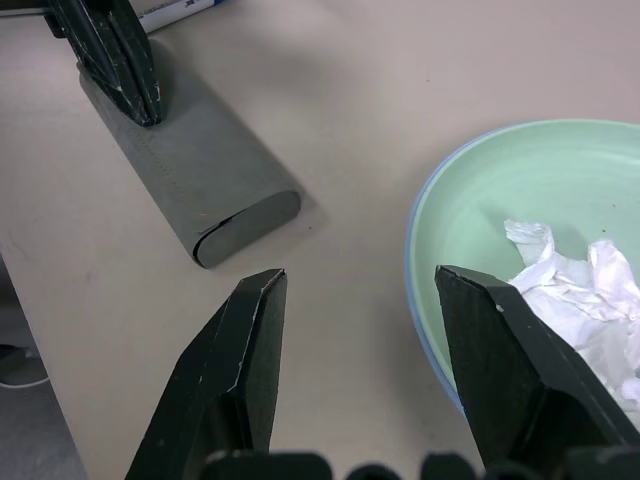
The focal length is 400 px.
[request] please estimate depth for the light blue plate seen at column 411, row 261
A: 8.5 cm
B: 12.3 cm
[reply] B
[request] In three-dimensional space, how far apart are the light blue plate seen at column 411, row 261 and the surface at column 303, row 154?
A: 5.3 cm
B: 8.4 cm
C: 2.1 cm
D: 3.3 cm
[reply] B
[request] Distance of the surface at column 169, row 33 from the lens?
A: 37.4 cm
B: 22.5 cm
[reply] B
